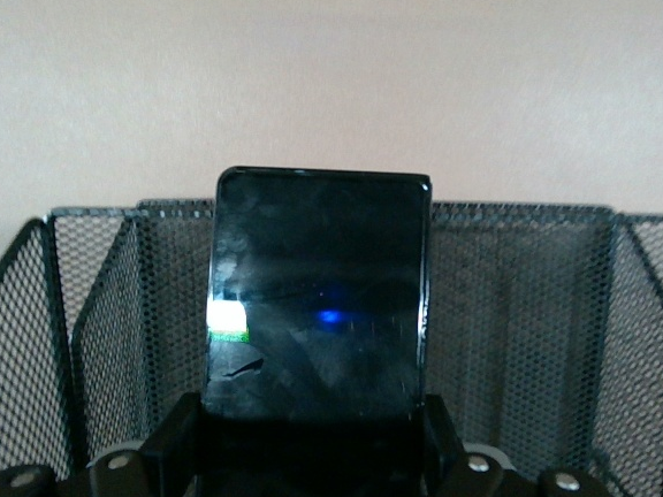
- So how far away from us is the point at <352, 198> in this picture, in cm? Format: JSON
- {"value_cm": 14.6}
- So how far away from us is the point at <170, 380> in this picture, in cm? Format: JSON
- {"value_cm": 24.0}
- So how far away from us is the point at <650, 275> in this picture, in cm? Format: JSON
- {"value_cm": 19.0}
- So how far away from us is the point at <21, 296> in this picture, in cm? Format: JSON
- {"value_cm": 14.7}
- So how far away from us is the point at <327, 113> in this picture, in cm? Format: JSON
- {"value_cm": 22.0}
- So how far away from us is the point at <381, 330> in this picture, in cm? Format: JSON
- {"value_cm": 14.1}
